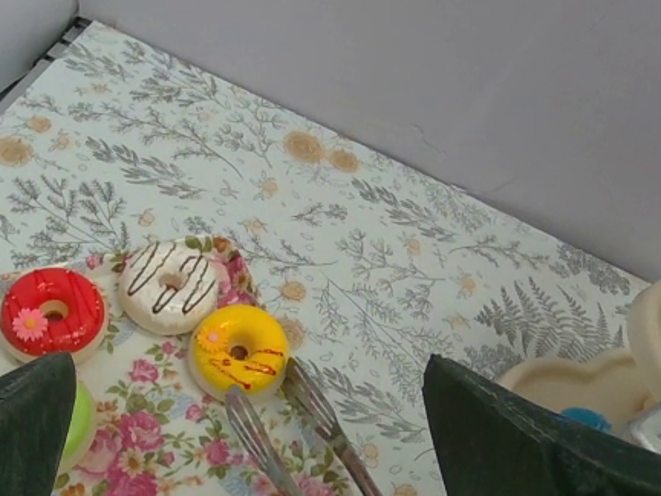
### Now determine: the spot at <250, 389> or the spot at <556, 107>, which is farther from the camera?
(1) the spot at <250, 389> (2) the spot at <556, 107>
2

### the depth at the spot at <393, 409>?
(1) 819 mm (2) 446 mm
2

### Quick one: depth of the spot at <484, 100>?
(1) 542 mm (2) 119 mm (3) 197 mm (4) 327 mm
1

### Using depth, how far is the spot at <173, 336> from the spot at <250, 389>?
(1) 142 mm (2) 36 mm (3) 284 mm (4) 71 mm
4

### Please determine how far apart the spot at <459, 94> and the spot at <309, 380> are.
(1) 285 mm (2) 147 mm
1

